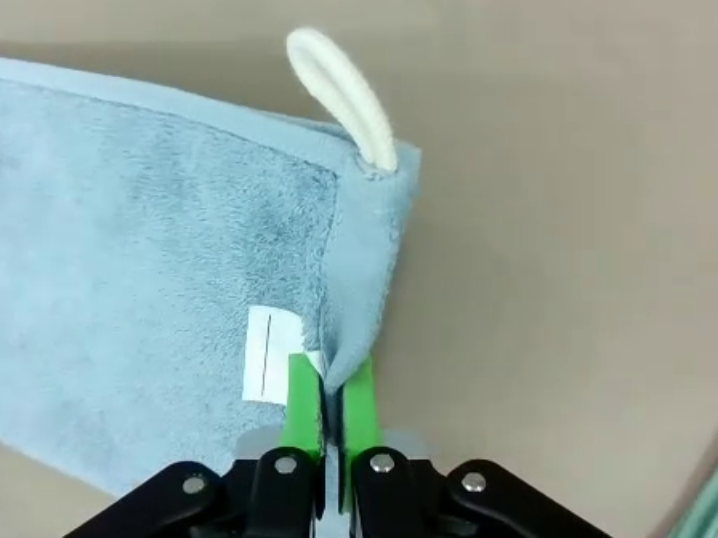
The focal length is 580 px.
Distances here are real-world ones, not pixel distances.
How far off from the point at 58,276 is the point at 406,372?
0.135m

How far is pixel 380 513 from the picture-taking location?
3.54 inches

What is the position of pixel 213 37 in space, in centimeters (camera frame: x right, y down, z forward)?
(-4.7, -7.6, 17.7)

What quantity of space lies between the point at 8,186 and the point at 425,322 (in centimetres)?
16.5

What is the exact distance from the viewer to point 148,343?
0.200m

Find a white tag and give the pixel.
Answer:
(268,356)

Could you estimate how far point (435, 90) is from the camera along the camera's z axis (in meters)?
0.182

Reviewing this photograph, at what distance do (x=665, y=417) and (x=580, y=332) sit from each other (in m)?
0.065

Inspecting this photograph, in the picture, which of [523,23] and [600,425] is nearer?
[523,23]

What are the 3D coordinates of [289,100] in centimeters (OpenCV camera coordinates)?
(-2.2, -5.5, 18.3)

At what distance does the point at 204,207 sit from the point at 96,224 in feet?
0.138

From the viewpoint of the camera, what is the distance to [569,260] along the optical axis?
0.658 feet

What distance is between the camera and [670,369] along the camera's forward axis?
215 mm

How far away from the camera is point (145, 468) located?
217 mm

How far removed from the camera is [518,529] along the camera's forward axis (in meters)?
0.089

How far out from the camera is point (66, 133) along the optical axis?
185 mm

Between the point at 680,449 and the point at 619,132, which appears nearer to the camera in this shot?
the point at 619,132
